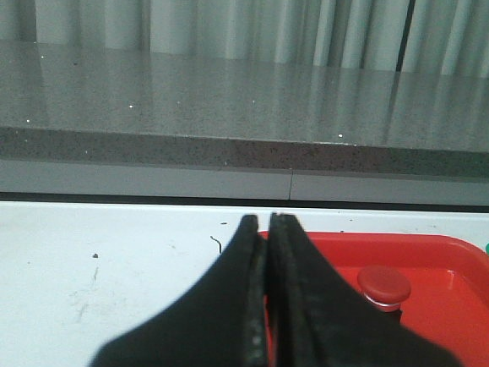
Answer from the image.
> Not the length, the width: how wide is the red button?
I'd estimate 0.038 meters.
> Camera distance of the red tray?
About 0.402 meters.
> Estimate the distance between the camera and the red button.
Somewhere near 0.304 meters.
